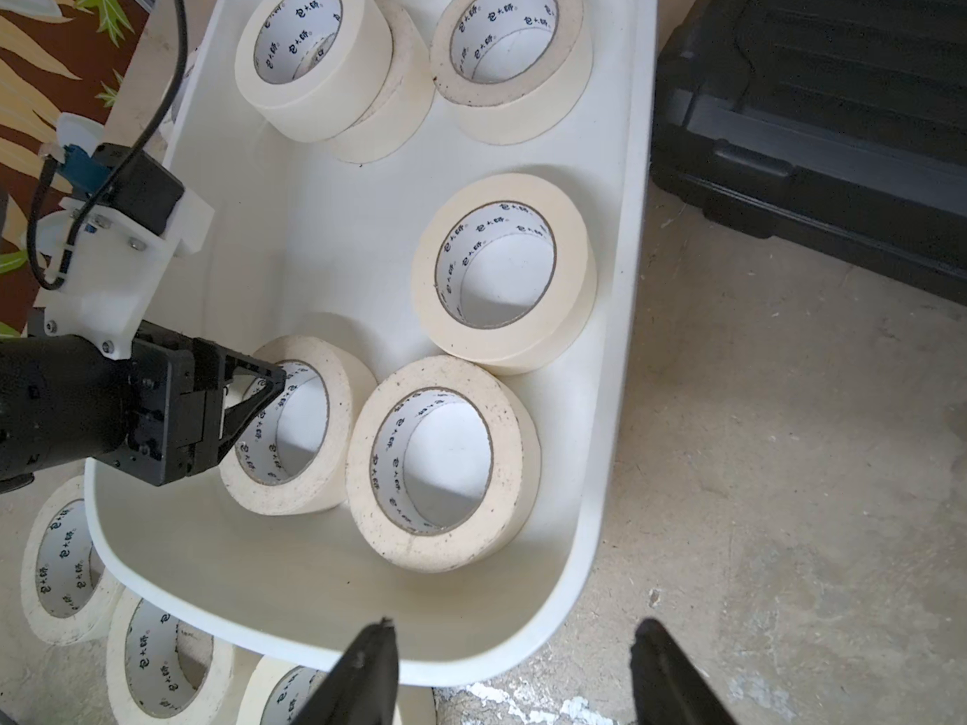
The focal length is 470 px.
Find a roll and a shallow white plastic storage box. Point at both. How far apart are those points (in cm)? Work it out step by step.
Roll: at (512, 47), depth ≈ 36.8 cm
Shallow white plastic storage box: at (303, 263), depth ≈ 39.2 cm
Gap in the image plane ≈ 23.1 cm
Depth gap = 39.2 - 36.8 = 2.4 cm
Total distance = √(gap in the image plane² + depth gap²) = √(23.1² + 2.4²) = 23.2 cm
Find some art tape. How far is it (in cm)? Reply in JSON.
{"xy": [303, 24], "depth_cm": 37.5}
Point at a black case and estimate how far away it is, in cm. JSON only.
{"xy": [923, 117], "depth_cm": 19.6}
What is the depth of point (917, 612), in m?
0.222
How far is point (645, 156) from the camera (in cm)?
21.5
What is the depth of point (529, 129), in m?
0.336
